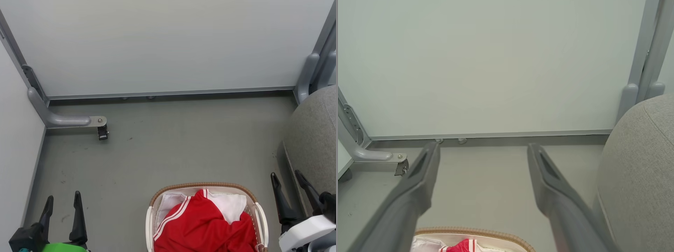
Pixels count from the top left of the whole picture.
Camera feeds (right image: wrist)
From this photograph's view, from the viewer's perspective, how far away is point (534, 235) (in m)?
0.512

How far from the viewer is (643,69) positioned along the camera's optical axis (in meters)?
0.604

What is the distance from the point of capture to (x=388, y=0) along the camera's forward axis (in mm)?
514

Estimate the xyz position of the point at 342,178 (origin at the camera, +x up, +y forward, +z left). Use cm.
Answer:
(-18.3, 67.7, 56.8)

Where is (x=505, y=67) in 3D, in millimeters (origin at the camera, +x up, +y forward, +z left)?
(161, 611, 3)

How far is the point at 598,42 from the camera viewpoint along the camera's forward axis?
0.567 m

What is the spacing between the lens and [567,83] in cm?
62.9

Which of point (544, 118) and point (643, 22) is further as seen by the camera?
point (544, 118)

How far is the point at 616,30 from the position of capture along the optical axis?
55.0 centimetres

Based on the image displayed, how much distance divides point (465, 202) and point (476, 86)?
13.35 inches

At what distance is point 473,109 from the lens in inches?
27.19

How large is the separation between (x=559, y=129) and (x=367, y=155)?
24.84 inches

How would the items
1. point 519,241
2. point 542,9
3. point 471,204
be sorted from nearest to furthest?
point 519,241, point 542,9, point 471,204

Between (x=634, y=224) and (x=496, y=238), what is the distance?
0.701 feet

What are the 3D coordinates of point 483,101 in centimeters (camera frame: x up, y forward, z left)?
(7.7, 67.2, 6.7)

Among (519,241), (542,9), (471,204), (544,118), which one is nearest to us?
(519,241)

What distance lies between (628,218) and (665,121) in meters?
0.149

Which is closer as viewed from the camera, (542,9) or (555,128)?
(542,9)

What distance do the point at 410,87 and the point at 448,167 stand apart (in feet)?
0.951

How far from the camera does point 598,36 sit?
22.01 inches

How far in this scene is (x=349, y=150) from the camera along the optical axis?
0.645 meters

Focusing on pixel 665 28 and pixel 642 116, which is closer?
pixel 642 116

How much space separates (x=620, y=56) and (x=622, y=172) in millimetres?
343
